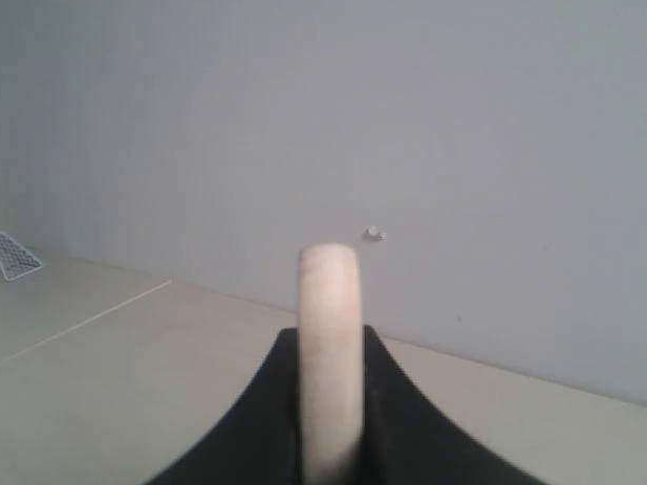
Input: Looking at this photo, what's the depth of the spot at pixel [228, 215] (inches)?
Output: about 28.9 inches
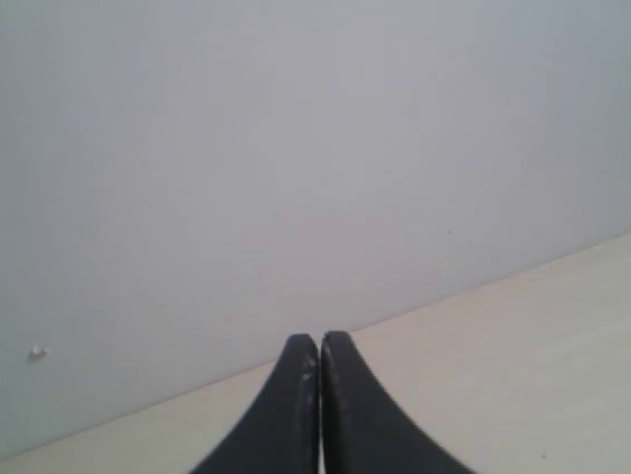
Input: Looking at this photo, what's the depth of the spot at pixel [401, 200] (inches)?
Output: about 25.4 inches
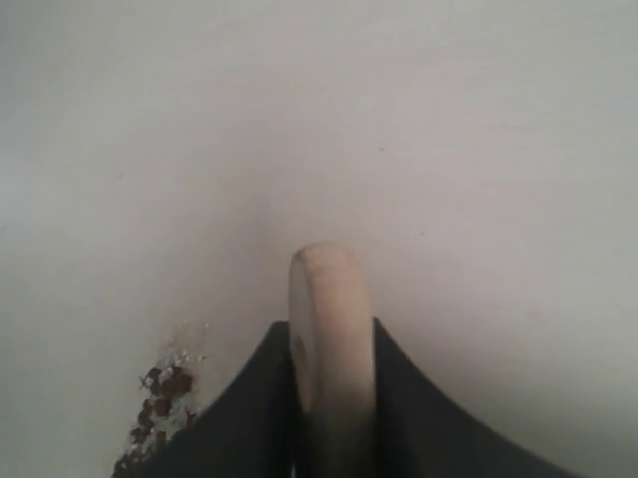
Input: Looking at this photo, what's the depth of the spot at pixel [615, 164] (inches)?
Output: about 4.6 inches
